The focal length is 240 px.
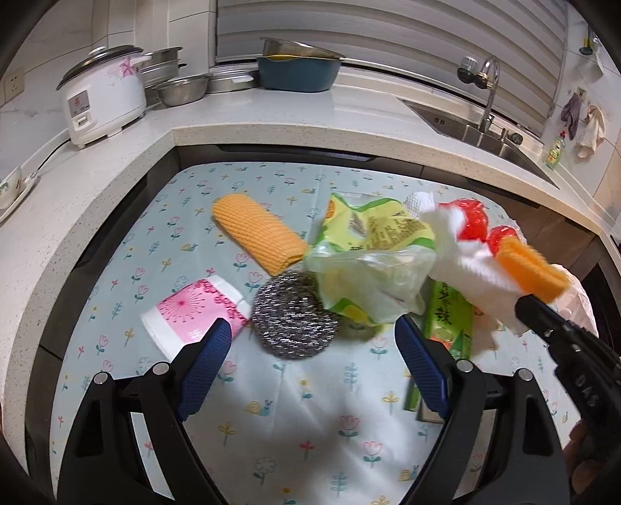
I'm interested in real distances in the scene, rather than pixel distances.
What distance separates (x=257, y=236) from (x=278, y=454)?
21.1 centimetres

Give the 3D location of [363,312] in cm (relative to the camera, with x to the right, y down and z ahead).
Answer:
(3.6, 4.2, 15.8)

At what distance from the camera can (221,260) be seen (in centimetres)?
25.4

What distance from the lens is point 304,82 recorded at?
21.91 inches

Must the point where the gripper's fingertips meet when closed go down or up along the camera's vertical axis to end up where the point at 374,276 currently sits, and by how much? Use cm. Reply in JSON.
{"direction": "up", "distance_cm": 2.1}

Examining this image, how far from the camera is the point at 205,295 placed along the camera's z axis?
0.620 ft

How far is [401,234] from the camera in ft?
0.543

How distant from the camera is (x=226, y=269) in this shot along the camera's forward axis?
0.245 meters

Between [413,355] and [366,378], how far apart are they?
105 millimetres

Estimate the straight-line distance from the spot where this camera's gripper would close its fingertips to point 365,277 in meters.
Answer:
0.038

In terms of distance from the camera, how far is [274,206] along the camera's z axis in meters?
0.322

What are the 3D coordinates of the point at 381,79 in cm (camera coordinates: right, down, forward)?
(27.2, -66.7, 71.9)

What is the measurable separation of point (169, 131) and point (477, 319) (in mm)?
565

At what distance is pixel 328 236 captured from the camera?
8.08 inches

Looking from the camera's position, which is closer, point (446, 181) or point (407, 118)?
point (446, 181)

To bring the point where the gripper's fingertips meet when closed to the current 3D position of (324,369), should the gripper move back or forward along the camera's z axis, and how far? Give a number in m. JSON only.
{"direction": "forward", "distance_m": 0.051}

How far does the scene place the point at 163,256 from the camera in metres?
0.251

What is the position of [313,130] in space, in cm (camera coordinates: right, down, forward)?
(0.3, -20.7, 37.2)

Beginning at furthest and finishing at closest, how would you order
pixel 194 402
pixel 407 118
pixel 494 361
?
pixel 407 118
pixel 494 361
pixel 194 402

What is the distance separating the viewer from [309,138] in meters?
0.382

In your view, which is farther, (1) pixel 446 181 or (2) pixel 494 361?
(1) pixel 446 181

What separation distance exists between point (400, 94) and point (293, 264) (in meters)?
0.882

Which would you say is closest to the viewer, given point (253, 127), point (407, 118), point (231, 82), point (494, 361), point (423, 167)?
point (494, 361)

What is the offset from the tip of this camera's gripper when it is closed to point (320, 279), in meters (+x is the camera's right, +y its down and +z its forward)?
(0.006, -0.018, 0.019)

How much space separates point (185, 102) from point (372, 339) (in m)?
0.703

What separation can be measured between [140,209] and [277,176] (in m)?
0.238
